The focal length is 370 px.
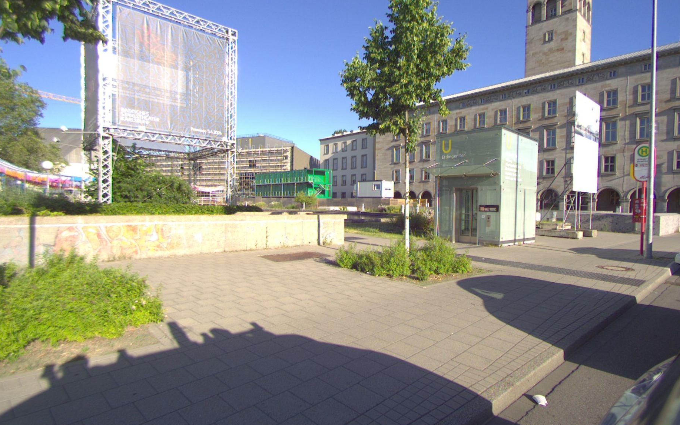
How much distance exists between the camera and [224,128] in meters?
17.6

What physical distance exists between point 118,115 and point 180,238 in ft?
25.0

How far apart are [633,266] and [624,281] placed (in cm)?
236

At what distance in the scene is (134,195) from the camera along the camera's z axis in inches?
574

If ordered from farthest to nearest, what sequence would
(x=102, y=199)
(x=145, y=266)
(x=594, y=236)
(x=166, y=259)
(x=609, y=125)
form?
(x=609, y=125) → (x=594, y=236) → (x=102, y=199) → (x=166, y=259) → (x=145, y=266)

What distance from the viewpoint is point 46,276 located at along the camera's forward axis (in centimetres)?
455

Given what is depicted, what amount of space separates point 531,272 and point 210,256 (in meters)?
7.14

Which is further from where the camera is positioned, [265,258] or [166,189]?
[166,189]

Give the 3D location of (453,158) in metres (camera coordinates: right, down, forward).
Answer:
(4.54, -2.09, 14.69)

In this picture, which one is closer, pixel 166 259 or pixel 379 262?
pixel 379 262

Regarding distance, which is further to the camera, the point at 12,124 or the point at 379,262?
the point at 12,124

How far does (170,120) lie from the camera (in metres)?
14.7

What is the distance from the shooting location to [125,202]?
42.4 ft

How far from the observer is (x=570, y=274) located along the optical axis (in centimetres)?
777

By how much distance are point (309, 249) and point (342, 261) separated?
2371 mm

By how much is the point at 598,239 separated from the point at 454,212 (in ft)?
24.9

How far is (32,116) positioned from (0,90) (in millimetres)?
72410

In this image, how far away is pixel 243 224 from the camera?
9.80 metres

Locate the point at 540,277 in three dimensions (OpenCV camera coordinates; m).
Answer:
(4.09, 1.27, 7.48)

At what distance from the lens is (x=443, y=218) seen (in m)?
15.1

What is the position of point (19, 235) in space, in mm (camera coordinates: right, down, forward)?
(-5909, 410, 6812)

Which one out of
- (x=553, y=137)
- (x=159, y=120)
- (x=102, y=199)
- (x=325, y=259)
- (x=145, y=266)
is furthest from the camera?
(x=553, y=137)

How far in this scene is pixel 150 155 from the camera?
16.2m
